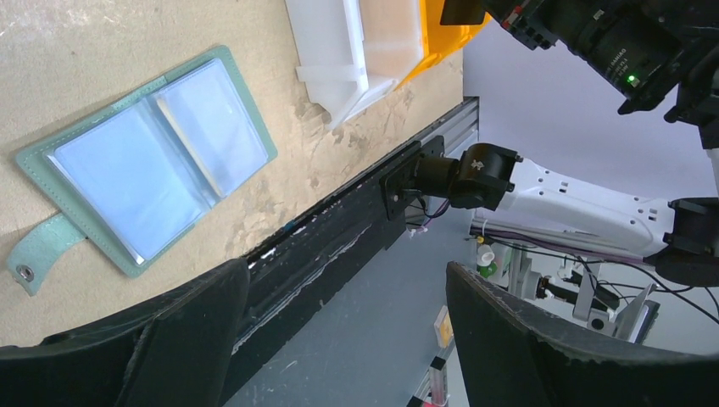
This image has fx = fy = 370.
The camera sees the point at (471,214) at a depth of 34 inches.
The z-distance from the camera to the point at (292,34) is 13 inches.
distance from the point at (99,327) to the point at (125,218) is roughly 8 inches
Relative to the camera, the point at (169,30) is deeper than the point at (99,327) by 7 inches.
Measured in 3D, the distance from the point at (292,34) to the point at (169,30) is 5 inches.
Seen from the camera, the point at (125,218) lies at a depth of 9 inches.
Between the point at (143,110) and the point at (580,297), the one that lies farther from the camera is the point at (580,297).
